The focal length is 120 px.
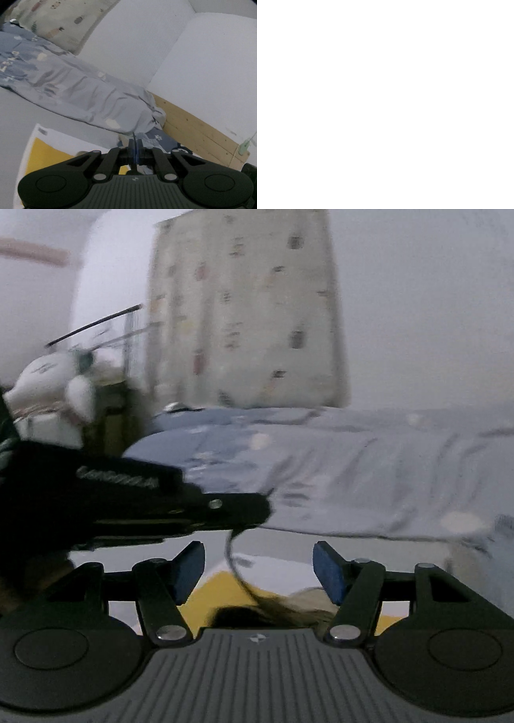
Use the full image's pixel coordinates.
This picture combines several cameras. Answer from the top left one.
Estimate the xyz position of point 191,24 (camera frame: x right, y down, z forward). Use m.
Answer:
(0.961, -1.516, 1.460)

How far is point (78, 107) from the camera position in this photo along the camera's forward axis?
65.9 centimetres

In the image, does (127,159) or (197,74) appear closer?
(127,159)

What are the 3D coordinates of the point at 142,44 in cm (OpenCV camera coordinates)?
(10.1, -87.1, 134.7)

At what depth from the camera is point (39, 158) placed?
0.20 meters

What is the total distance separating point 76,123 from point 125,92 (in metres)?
0.62

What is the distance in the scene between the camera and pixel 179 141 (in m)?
1.02

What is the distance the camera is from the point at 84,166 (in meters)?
0.07

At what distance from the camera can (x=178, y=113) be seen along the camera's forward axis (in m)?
1.13

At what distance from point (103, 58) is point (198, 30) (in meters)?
1.49

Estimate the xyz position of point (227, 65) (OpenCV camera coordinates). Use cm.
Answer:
(98.3, -49.6, 91.3)

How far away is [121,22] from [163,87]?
3.106ft

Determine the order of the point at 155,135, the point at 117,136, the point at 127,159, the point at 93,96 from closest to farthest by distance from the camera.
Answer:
the point at 127,159
the point at 117,136
the point at 93,96
the point at 155,135

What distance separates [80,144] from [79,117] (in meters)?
0.24

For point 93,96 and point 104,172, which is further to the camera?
point 93,96

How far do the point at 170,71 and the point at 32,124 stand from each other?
4.995 ft

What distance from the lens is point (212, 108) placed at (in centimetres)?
93.4

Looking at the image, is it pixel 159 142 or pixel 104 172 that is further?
pixel 159 142

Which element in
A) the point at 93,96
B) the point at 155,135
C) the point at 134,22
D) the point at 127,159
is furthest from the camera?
the point at 134,22

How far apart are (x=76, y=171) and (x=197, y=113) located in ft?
3.76

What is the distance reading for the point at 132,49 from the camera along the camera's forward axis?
1.31m

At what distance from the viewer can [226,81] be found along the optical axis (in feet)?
2.93

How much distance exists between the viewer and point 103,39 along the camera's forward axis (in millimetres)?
1088
